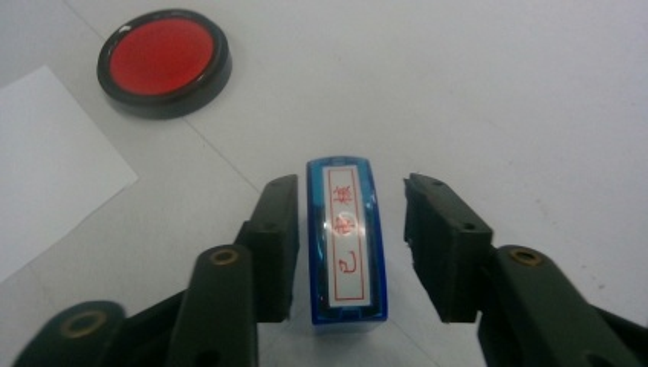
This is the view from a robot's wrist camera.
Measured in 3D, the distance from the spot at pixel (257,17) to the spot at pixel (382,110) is 4.0in.
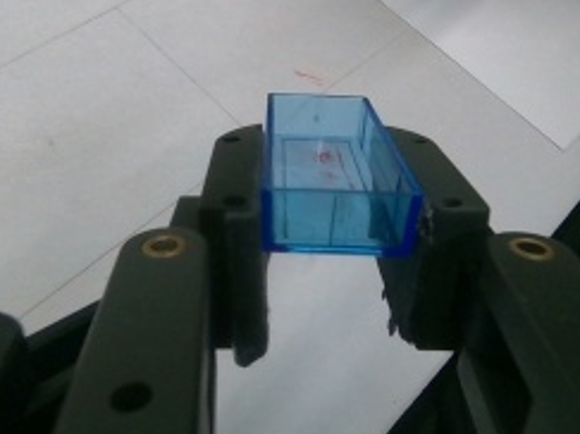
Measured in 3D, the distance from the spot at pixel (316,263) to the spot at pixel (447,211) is 4.2in.
